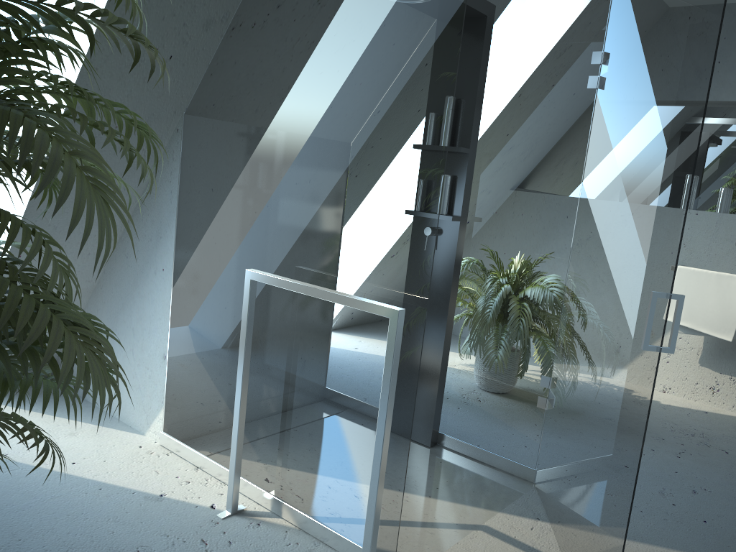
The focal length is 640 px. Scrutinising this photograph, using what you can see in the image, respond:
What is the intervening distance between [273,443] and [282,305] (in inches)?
19.5

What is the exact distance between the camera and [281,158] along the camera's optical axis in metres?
2.14

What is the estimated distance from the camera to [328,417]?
206 cm

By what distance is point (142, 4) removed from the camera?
6.68 feet

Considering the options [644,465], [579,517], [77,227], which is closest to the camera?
[579,517]

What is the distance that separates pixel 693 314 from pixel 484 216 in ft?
6.45

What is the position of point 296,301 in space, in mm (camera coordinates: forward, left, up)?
(2130, 239, -85)

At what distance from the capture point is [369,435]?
196 centimetres

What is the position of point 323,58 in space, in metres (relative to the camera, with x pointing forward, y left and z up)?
(2.00, 0.14, 0.68)

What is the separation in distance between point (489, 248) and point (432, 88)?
1.16m

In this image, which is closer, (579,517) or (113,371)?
(113,371)

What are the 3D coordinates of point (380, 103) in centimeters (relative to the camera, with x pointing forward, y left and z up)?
(187, -4, 51)

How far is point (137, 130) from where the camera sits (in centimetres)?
136

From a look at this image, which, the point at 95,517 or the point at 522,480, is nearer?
the point at 95,517

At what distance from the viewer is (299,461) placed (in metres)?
2.16

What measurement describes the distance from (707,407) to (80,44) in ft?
13.1

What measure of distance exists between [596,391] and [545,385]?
0.63 metres

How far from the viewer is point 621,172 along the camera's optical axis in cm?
205

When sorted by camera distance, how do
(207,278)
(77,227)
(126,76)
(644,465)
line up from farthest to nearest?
(644,465) > (77,227) > (207,278) > (126,76)

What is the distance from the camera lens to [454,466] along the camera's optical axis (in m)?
2.79

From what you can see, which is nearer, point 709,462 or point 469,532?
point 469,532

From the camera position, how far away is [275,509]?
2239mm

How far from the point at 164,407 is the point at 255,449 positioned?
1.86ft
